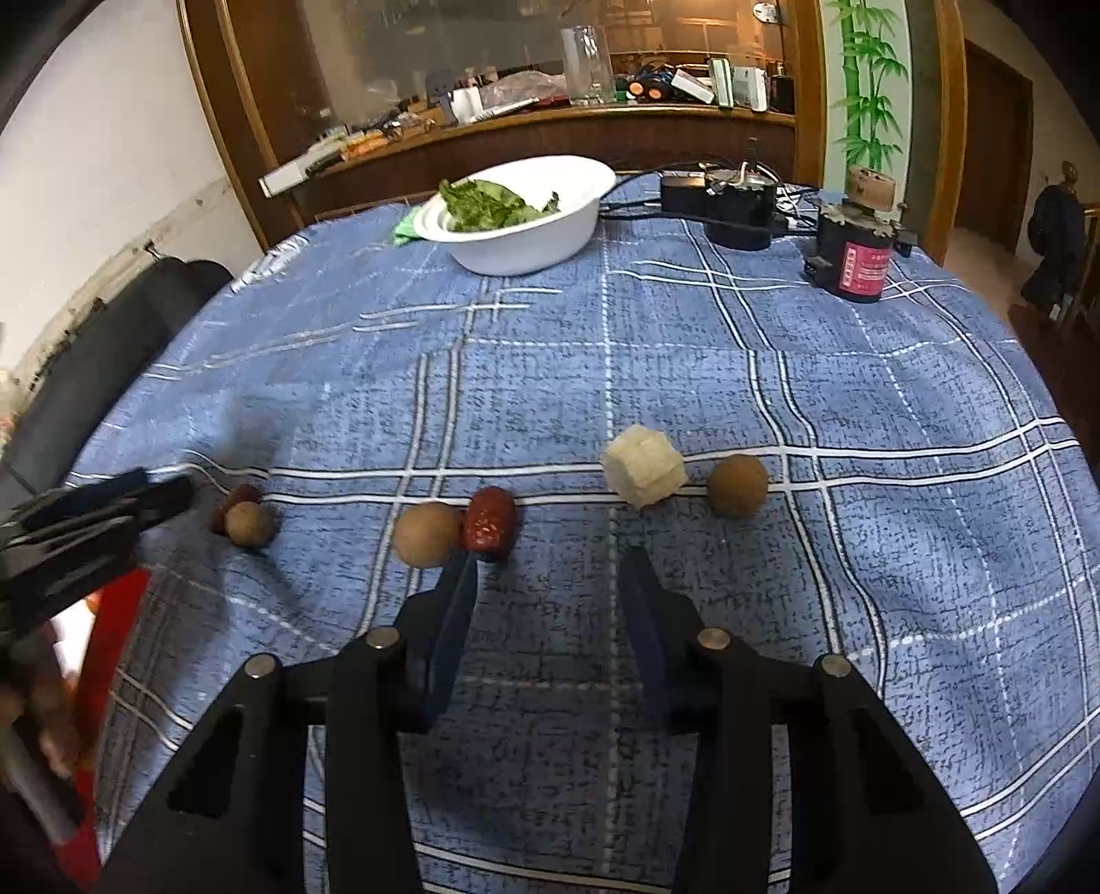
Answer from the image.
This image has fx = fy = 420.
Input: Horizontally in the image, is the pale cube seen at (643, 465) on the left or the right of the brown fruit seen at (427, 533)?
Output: right
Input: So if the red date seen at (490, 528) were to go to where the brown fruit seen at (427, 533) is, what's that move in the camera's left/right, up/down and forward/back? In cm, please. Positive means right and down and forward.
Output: (-2.1, 0.2, -0.2)
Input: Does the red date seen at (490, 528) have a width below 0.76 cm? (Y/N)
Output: N.
